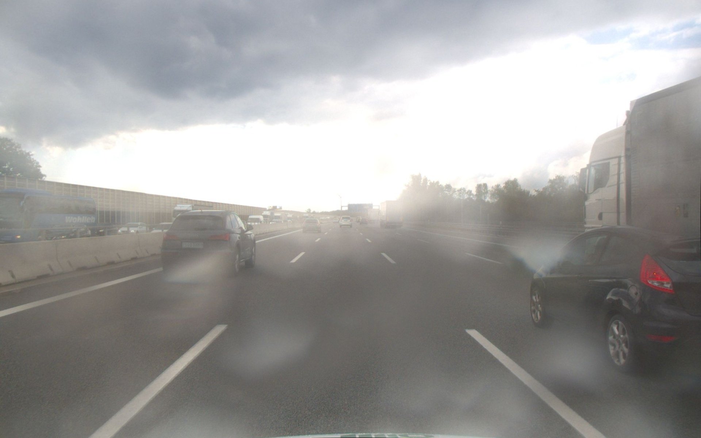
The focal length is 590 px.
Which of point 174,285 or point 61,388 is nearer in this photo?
point 61,388

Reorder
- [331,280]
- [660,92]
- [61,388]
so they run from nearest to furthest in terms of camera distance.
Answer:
1. [61,388]
2. [660,92]
3. [331,280]

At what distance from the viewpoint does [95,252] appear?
55.7 ft

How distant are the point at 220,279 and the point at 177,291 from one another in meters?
1.31

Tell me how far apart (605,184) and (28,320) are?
12898 millimetres

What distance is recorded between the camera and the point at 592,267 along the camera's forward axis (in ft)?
21.6

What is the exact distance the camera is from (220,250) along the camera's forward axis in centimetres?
1289

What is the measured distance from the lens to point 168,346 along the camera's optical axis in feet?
22.8

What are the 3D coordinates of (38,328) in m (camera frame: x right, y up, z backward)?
(-4.32, -1.47, -8.03)

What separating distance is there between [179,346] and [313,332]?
1765 mm

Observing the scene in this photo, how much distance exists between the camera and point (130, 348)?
6.81 metres

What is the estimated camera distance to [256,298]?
10.9m

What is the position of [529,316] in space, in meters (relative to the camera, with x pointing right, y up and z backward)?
(2.69, -1.49, -9.12)

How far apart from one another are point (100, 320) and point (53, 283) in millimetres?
5356

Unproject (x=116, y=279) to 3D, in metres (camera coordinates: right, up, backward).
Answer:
(-5.76, -1.47, -14.16)

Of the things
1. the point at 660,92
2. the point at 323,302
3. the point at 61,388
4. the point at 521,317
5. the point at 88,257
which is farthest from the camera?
the point at 88,257

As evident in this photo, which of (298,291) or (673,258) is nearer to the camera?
(673,258)

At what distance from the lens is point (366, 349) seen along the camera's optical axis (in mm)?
6866

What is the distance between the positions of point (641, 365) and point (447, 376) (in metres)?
2.16

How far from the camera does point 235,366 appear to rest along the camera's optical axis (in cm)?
596

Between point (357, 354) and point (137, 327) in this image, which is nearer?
point (357, 354)

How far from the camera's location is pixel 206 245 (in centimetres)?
1274

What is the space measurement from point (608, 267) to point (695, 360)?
186 cm
